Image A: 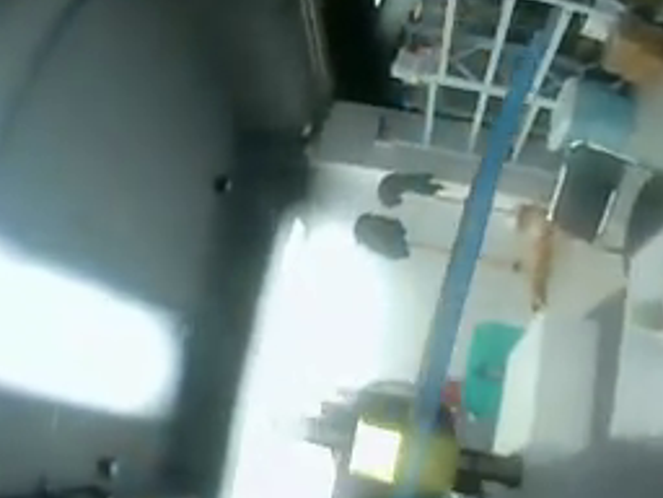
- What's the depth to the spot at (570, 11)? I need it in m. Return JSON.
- {"result_m": 3.05}
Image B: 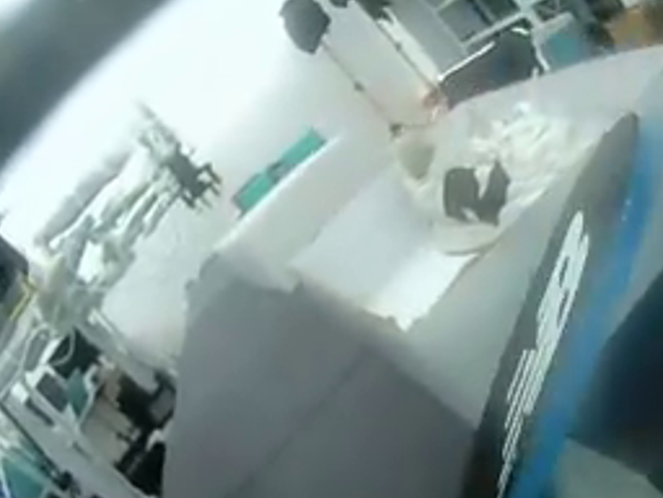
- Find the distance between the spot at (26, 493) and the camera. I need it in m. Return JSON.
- {"result_m": 2.02}
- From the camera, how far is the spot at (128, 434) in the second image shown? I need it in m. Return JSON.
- {"result_m": 3.82}
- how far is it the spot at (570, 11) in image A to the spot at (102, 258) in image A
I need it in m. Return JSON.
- {"result_m": 3.44}
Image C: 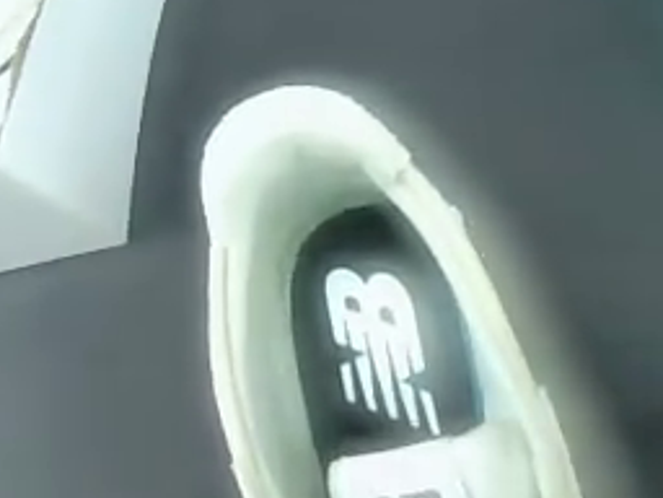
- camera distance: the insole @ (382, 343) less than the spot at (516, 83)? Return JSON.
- {"result": true}
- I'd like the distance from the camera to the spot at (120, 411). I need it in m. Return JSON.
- {"result_m": 0.23}
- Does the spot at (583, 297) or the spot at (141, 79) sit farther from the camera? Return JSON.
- {"result": "spot at (141, 79)"}
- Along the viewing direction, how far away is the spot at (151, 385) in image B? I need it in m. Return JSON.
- {"result_m": 3.58}
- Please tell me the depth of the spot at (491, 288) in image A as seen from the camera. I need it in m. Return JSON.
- {"result_m": 4.71}
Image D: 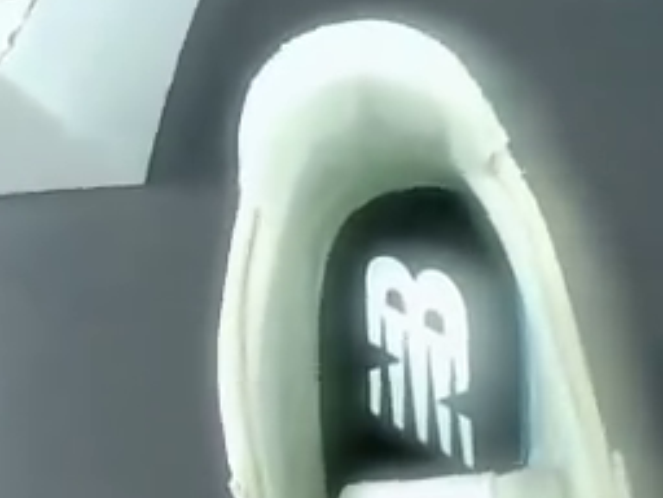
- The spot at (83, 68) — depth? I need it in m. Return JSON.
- {"result_m": 0.18}
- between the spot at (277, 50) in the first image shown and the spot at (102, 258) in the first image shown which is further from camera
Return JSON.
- {"result": "spot at (277, 50) in the first image shown"}
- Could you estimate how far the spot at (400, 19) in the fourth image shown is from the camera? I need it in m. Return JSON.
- {"result_m": 0.22}
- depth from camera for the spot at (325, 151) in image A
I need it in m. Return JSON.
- {"result_m": 5.36}
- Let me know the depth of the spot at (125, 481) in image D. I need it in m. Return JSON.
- {"result_m": 0.20}
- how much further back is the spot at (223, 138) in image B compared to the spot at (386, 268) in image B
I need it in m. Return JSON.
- {"result_m": 3.73}
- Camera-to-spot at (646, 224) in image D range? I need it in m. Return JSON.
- {"result_m": 0.18}
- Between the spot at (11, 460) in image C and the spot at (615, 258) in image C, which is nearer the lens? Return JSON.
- {"result": "spot at (615, 258) in image C"}
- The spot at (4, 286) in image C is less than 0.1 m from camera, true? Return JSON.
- {"result": false}
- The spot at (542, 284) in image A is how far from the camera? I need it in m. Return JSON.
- {"result_m": 4.67}
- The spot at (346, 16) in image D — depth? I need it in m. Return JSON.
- {"result_m": 0.23}
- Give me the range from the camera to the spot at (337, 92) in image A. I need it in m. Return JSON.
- {"result_m": 5.54}
